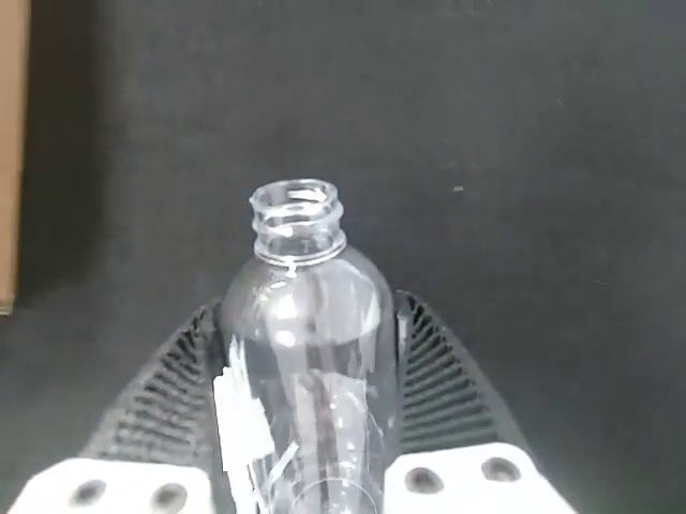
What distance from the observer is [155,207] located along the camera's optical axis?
183 millimetres

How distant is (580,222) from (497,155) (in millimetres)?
40

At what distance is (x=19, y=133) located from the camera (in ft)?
0.565

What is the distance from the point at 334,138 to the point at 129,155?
0.260ft

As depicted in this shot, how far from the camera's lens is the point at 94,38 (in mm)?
196

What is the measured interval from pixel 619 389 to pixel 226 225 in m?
0.155

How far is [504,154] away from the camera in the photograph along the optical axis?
0.191 m

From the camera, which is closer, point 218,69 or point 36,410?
point 36,410

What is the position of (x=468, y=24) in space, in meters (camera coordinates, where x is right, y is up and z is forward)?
(0.054, 0.094, 0.202)

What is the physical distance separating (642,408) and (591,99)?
12.0 centimetres

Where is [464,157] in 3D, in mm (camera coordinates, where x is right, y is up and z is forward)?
(49, 37, 190)

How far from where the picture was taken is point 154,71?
19.4 cm

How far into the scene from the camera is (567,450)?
6.74 inches

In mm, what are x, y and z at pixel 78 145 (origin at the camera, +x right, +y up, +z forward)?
(-100, 41, 187)

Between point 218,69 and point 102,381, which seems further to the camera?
point 218,69

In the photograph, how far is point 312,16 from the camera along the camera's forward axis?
200mm

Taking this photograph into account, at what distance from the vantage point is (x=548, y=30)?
0.202 metres

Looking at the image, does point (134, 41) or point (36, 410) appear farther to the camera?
point (134, 41)

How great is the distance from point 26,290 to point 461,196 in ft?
0.538

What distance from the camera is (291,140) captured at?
0.190 m

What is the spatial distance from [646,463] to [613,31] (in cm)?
16.9
